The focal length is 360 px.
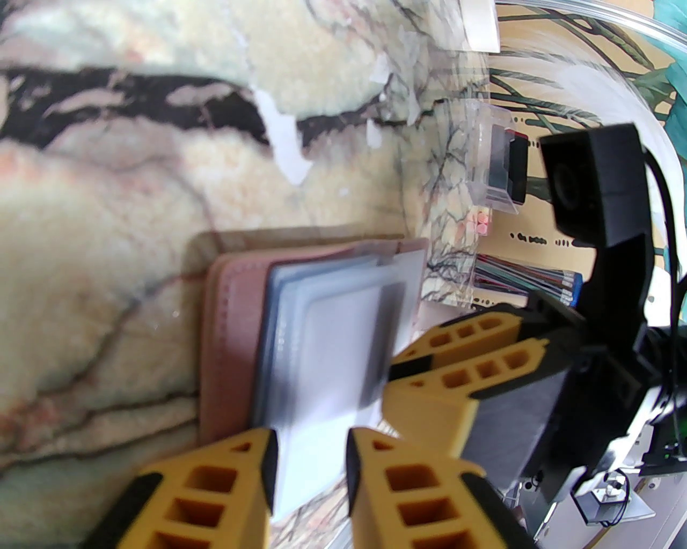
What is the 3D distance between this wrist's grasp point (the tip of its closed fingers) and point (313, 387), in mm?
16

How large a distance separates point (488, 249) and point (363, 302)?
641 mm

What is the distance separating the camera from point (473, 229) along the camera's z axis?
457 mm

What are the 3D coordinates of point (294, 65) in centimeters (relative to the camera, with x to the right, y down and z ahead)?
(-0.4, -5.3, 8.5)

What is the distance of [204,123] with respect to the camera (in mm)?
65

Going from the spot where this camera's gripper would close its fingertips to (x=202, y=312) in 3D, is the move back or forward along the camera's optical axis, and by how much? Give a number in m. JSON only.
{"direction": "back", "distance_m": 0.017}

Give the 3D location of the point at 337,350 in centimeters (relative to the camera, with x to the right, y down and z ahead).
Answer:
(0.8, 2.7, 11.1)

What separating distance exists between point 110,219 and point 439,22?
26.2 cm

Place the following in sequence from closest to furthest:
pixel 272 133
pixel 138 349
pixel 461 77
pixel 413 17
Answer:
pixel 138 349 < pixel 272 133 < pixel 413 17 < pixel 461 77

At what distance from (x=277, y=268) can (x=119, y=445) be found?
0.054 metres

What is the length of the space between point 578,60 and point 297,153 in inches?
30.45

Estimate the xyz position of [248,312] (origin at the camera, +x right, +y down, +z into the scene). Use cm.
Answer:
(-1.4, 1.1, 7.8)

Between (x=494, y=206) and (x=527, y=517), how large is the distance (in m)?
0.859

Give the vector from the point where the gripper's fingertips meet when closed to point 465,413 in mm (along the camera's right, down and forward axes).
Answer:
(53, 0, 4)

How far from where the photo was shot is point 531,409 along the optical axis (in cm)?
9.3

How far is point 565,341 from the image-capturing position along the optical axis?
0.333 feet

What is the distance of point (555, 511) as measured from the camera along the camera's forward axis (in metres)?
0.519

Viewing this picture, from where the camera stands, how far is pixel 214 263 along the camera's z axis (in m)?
0.074

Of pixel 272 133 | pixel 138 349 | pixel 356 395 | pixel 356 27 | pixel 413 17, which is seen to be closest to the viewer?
pixel 138 349

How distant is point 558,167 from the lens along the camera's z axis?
0.109 metres

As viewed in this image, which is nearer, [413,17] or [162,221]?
[162,221]

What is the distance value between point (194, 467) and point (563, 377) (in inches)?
4.37

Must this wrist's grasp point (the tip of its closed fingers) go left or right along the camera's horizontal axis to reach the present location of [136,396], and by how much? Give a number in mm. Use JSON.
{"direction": "left", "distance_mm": 30}

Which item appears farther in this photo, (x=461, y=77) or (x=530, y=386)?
(x=461, y=77)

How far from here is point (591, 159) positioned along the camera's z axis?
8.4 centimetres

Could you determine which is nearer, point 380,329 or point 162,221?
point 162,221

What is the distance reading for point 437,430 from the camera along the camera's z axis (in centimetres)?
10.5
